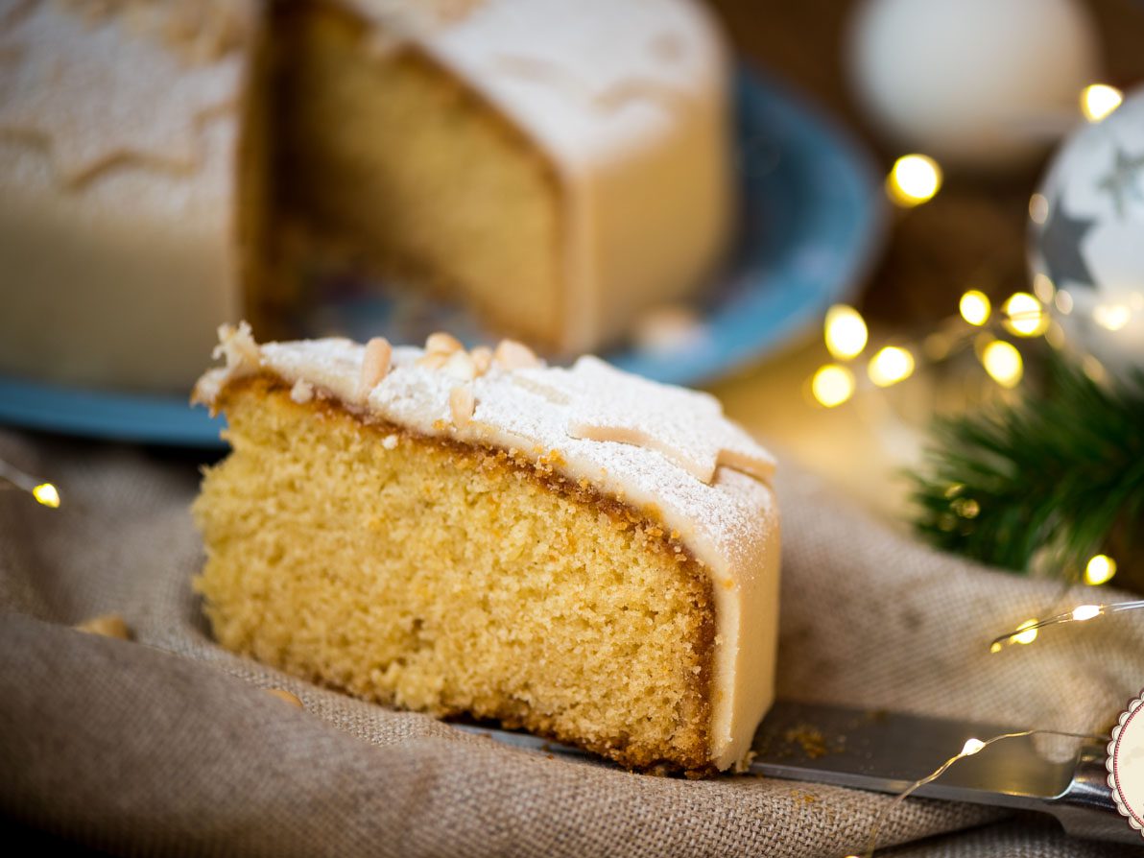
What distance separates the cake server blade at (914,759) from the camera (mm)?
378

